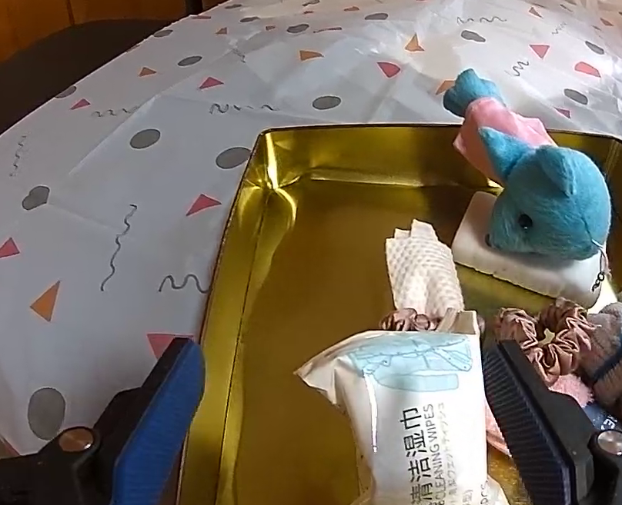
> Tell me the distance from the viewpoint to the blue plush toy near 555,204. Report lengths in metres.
0.215
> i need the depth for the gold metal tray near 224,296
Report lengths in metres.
0.238
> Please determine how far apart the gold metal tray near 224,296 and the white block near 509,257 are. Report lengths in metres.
0.163
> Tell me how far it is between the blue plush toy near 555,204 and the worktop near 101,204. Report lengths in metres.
0.330
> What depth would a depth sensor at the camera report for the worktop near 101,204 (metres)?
0.360
